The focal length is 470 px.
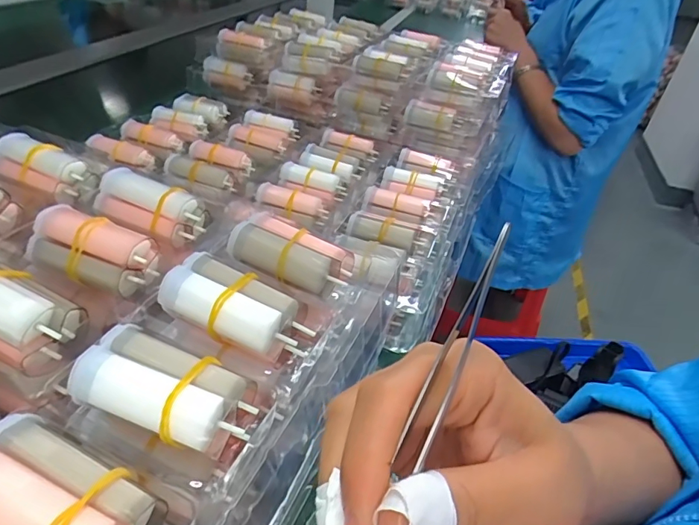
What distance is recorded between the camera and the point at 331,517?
0.138 metres

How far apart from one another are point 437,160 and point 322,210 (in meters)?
0.168

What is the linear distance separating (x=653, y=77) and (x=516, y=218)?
14.82 inches

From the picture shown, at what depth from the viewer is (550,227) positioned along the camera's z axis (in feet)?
3.408

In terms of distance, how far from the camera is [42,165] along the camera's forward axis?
1.005ft

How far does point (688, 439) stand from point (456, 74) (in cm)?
44.1

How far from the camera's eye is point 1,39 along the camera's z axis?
1.383 m

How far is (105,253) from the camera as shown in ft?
0.796

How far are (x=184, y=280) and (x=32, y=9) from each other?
1.723 meters

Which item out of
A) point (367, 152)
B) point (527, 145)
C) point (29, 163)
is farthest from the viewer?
point (527, 145)

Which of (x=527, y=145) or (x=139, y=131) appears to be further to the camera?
(x=527, y=145)

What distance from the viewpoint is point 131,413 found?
18.0 cm

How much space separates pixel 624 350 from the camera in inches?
29.12

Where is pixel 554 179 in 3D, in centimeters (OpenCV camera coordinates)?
(43.8, -17.7, 100.1)

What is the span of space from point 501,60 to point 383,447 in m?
0.692

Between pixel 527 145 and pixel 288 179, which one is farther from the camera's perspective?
pixel 527 145

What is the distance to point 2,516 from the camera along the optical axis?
0.469ft

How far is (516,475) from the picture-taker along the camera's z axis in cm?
14.6

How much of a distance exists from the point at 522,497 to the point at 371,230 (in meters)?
0.289

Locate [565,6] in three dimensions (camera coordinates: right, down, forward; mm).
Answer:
(475, -563, 1032)

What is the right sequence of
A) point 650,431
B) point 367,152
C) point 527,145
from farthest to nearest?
point 527,145
point 367,152
point 650,431

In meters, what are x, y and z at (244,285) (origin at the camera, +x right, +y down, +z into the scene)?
(-0.051, 0.011, 0.226)
